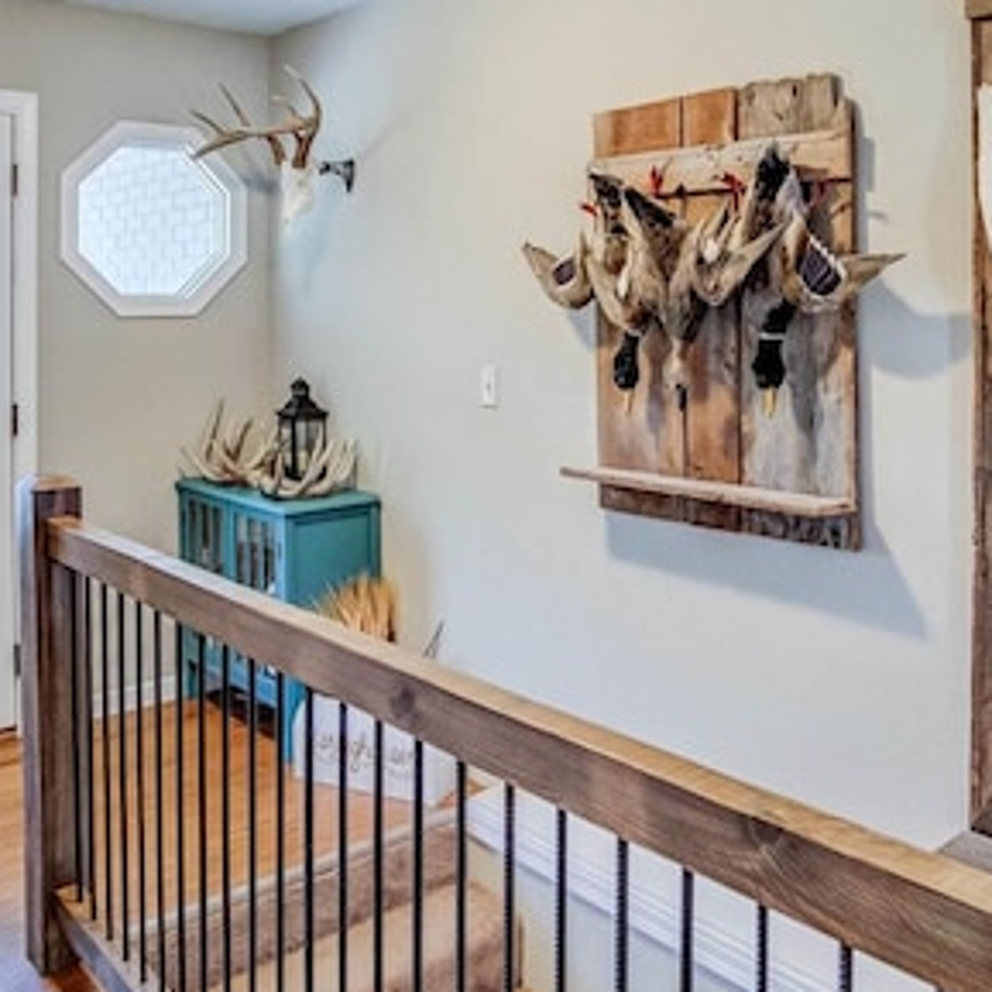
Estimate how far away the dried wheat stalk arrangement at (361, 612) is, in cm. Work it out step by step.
Opposite edges: (315, 607), (397, 607)
True span ~ 25.1 cm
Span in the image = 397 - 315 = 82 px
Focal length ~ 1180 px
Depth = focal length * true span / span in the image = 1180 * 25.1 / 82 = 361.2 cm
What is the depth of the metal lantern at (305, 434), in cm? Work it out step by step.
Opposite edges: (293, 379), (304, 477)
True span ~ 33.5 cm
Span in the image = sqrt((304 - 293)**2 + (477 - 379)**2) = 99 px
Depth = focal length * true span / span in the image = 1180 * 33.5 / 99 = 399.3 cm
